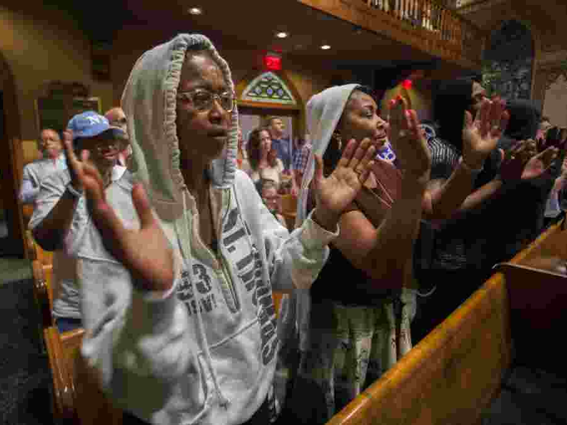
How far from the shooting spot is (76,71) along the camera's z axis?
431cm

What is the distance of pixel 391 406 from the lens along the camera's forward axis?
79cm

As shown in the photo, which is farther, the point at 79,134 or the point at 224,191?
the point at 79,134

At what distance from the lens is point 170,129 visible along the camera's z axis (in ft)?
2.45

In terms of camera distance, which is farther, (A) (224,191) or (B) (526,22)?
(B) (526,22)

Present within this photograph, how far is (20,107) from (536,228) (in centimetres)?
529

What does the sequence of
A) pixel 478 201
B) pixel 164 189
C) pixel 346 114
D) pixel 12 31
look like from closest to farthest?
pixel 164 189 < pixel 346 114 < pixel 478 201 < pixel 12 31

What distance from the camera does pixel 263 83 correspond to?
21.5 ft

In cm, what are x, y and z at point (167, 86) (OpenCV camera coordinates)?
(-26, -28, 74)

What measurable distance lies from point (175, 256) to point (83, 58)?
16.6ft

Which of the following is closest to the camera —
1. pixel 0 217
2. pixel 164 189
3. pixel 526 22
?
pixel 164 189

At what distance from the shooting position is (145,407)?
588 mm

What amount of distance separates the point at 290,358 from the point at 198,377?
0.68 metres

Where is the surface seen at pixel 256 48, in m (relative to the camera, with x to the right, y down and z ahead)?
(-0.52, -3.08, 6.17)

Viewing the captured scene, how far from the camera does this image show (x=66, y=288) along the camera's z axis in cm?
147

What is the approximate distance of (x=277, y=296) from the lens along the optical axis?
1759 mm

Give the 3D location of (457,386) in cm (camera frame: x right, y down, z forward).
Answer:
(56, 56, 105)

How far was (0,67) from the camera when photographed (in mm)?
3872

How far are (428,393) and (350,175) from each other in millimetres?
650

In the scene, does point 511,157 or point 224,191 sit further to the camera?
point 511,157

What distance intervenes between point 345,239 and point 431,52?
7410 millimetres

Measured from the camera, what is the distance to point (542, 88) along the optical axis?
930cm

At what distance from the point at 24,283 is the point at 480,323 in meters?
4.46
